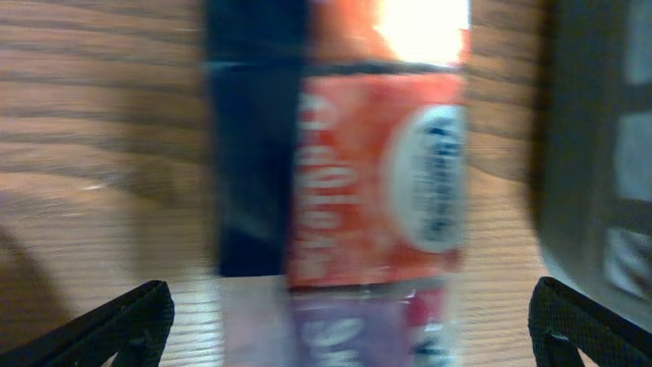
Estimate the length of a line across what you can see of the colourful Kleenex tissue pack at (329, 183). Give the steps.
True size ≈ 5.9 cm
Edges: (214, 183), (463, 183)
Size in pixels = 463 - 214 = 249 px
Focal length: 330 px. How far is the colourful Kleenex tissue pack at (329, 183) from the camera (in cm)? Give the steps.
Depth = focal length * true size / size in pixels = 330 * 5.9 / 249 = 7.8 cm
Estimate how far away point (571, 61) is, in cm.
13.2
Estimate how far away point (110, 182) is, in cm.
12.8
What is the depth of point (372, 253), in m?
0.079
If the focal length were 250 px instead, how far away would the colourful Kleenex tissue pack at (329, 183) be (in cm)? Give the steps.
Depth = focal length * true size / size in pixels = 250 * 5.9 / 249 = 5.9 cm
